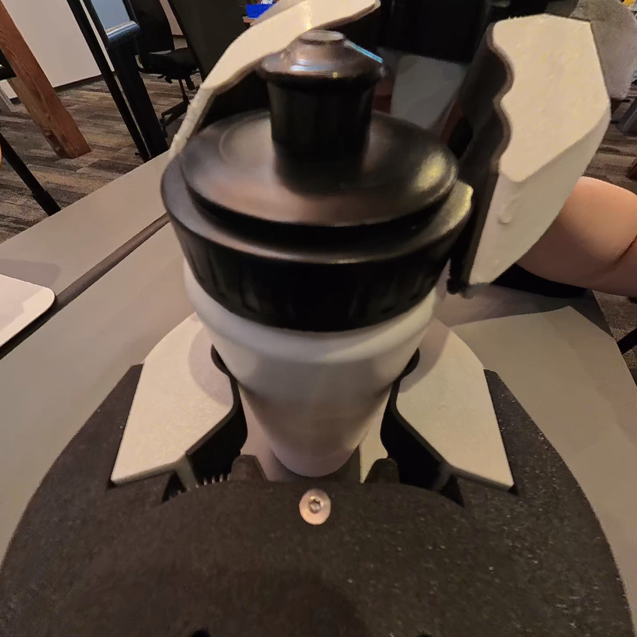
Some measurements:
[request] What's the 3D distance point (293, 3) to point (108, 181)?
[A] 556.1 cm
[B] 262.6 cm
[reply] B
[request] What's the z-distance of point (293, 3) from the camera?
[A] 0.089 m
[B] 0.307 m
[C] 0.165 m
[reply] A
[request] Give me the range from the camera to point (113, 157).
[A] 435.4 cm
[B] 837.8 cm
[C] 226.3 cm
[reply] C
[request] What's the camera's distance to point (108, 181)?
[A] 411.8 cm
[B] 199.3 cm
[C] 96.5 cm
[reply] B
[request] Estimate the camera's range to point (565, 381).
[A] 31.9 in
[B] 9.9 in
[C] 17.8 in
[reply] B
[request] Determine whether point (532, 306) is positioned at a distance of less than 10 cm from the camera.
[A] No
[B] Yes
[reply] A
